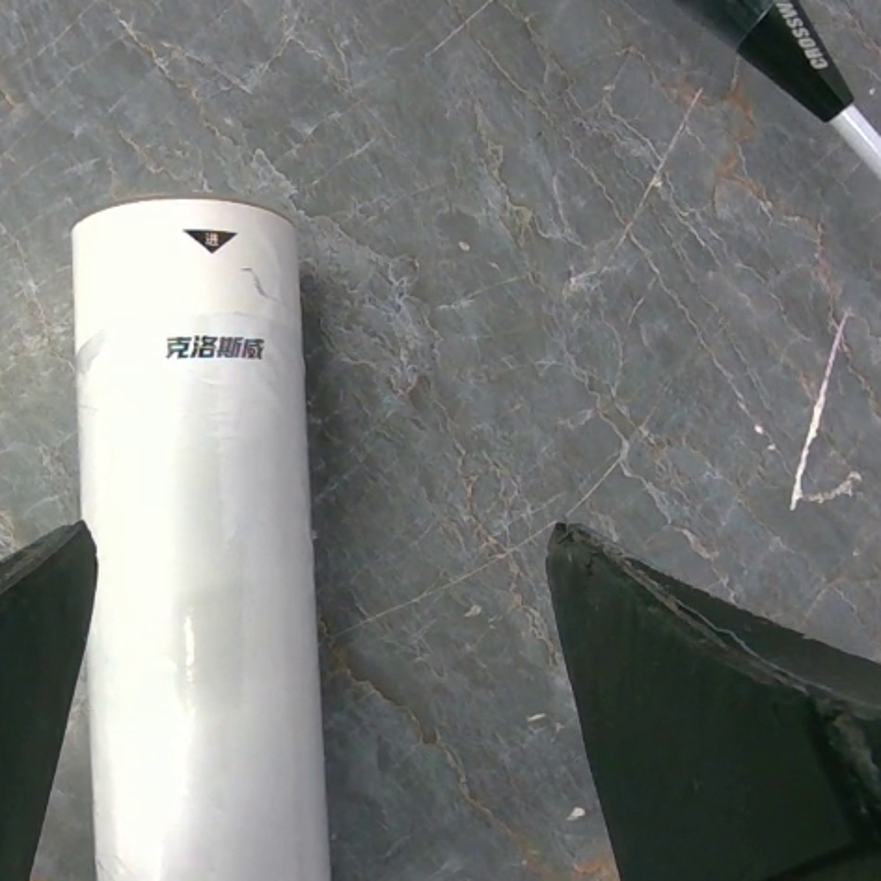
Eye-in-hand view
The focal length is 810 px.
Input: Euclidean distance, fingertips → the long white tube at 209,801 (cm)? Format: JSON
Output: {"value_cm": 9.6}
